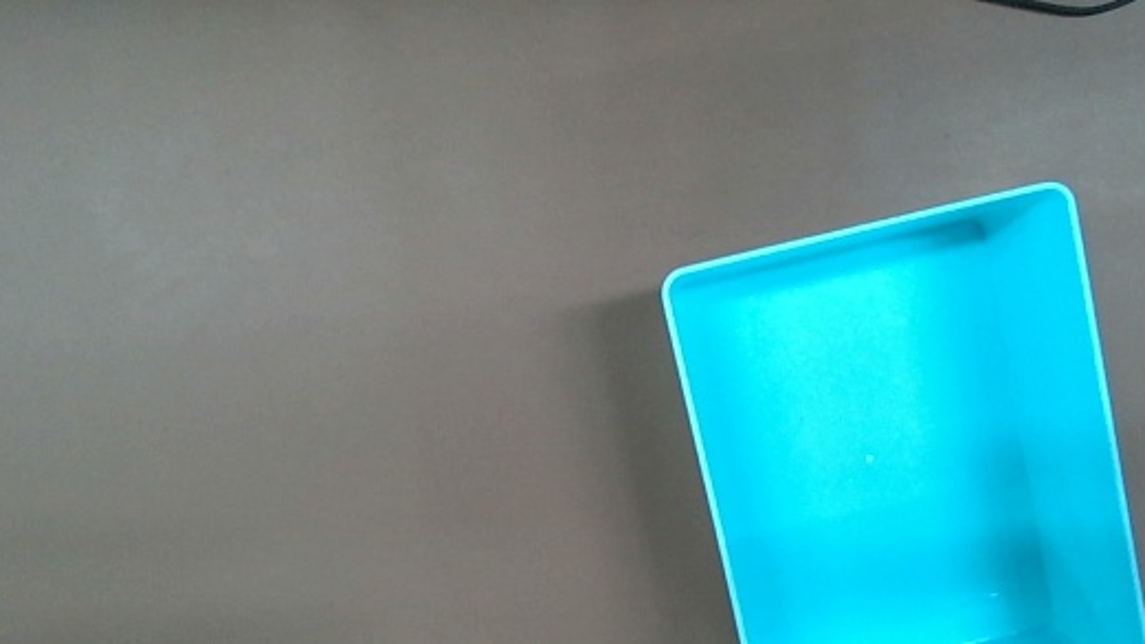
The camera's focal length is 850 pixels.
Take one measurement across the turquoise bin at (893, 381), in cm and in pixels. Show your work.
Physical size ≈ 25.4 cm
Opposite edges: (715, 527), (1114, 438)
Size in the image = √((1114 - 715)² + (527 - 438)²) = 409 px
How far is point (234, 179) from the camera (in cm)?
57.6
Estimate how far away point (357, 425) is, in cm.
59.4
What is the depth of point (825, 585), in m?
0.603
